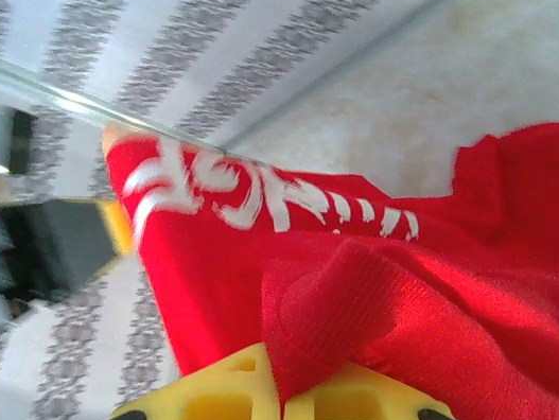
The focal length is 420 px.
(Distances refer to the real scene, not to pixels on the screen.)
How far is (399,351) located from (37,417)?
2.549 ft

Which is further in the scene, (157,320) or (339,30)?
(157,320)

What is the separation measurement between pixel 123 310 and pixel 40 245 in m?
0.586

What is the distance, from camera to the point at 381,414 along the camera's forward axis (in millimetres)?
65

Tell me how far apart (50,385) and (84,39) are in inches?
22.61

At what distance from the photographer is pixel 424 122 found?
19.11 inches

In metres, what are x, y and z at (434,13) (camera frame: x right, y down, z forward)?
(0.194, -0.246, 0.519)

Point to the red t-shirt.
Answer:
[443,299]

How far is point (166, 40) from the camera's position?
661 millimetres

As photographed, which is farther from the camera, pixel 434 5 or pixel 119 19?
pixel 119 19

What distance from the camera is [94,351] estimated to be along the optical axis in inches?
29.12

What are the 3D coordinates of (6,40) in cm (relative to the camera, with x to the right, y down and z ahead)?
(-45.3, -28.1, 67.8)

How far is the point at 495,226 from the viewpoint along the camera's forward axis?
36.0cm

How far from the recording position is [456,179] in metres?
0.420

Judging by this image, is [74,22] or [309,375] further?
[74,22]

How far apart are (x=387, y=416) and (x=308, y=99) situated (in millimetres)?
675

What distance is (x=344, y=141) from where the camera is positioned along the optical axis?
0.593 meters

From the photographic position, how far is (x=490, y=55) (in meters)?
0.438
